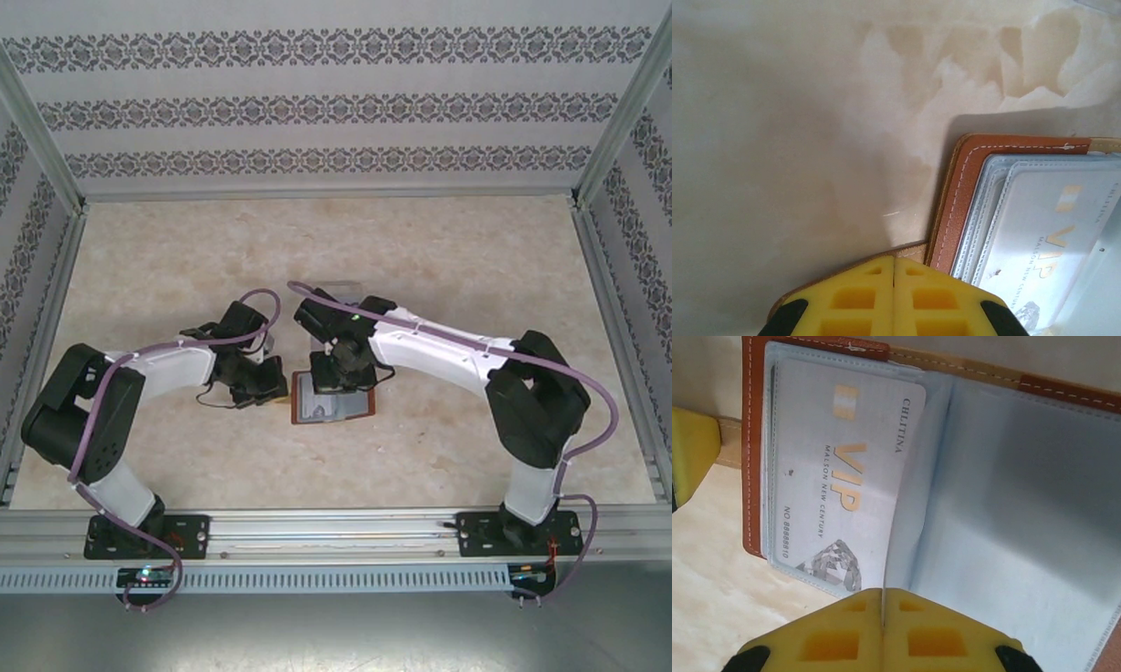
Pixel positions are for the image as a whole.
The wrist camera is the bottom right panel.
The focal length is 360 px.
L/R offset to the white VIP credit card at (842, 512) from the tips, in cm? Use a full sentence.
To be in line with the white VIP credit card at (842, 512), the fingertips should slide 1.6 centimeters to the left.
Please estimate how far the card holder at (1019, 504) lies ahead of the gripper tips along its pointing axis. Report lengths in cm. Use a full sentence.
Along the gripper's pointing direction, the card holder at (1019, 504) lies ahead of the fingertips by 3.7 centimeters.
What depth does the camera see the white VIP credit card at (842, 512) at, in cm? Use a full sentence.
In this image, the depth of the white VIP credit card at (842, 512) is roughly 14.2 centimeters.
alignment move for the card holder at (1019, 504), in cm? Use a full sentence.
To point right at the card holder at (1019, 504), I need to shift 4.7 centimeters to the right and 0.9 centimeters up.
